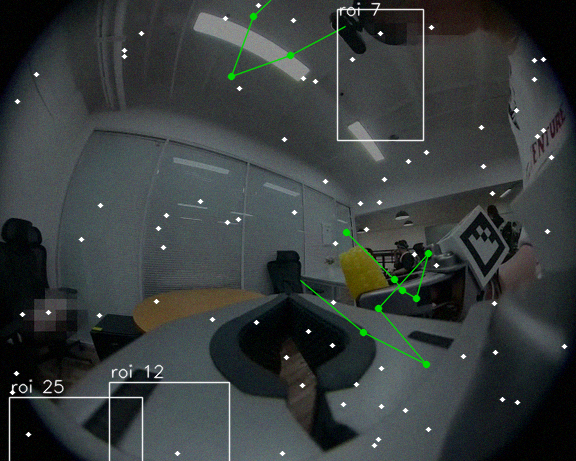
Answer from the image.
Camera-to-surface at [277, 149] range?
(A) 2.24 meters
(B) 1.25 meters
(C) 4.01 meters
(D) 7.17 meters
(A) 2.24 meters
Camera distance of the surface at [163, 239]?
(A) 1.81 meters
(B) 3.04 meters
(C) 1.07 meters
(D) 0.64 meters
(C) 1.07 meters
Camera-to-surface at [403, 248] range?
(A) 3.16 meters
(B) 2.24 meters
(B) 2.24 meters
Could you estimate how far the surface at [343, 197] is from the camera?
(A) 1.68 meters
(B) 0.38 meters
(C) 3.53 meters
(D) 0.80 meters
(C) 3.53 meters
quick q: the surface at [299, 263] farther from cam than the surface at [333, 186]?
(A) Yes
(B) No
(B) No
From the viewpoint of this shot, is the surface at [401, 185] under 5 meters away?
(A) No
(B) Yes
(B) Yes
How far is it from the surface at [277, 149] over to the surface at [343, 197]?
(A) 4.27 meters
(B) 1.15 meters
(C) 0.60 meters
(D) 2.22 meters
(D) 2.22 meters
